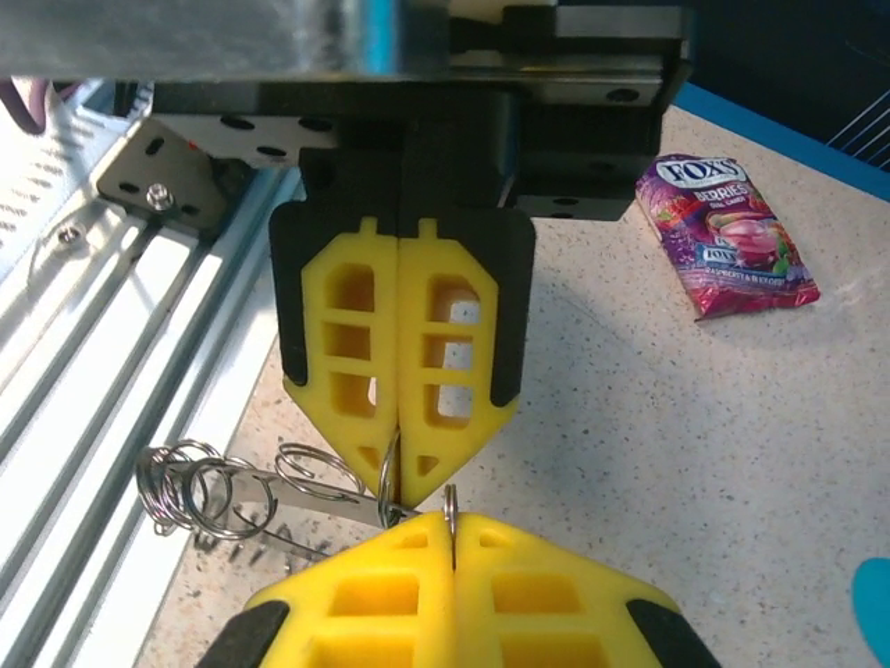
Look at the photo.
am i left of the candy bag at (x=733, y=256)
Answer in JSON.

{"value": true}

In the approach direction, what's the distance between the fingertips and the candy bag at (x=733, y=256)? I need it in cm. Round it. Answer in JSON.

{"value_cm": 33}

